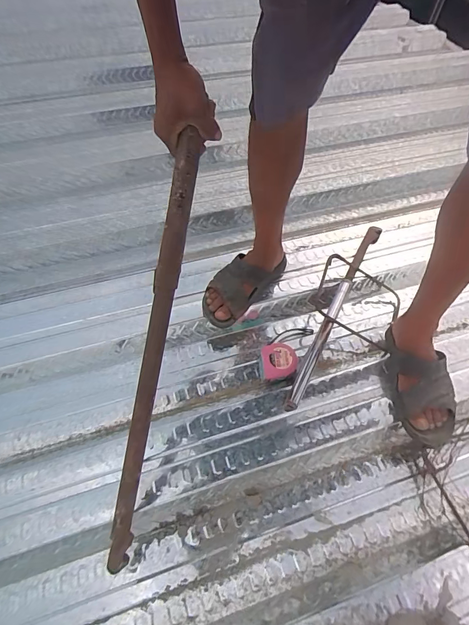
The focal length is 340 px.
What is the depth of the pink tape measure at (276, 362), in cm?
76.0
